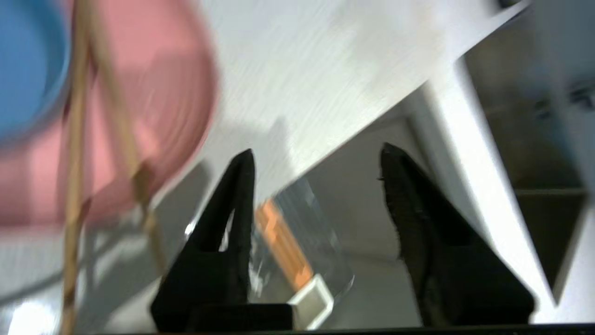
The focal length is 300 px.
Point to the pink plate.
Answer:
[153, 107]

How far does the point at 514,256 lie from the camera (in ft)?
1.520

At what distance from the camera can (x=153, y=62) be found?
0.207 m

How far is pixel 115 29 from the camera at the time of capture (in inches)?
7.80

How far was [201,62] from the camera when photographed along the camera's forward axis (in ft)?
0.701

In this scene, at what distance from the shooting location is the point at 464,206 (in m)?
0.438

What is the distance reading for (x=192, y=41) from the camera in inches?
8.33

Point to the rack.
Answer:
(279, 242)

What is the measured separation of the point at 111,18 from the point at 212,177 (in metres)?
0.124

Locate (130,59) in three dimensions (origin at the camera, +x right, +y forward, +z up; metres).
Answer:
(-0.111, 0.203, 0.076)

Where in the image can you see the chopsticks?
(75, 140)

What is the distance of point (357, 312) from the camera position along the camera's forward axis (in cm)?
61.3

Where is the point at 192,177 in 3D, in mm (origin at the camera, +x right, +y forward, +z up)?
(-76, 223, -4)

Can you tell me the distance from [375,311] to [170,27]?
0.583 m

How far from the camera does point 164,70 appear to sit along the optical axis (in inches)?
8.25
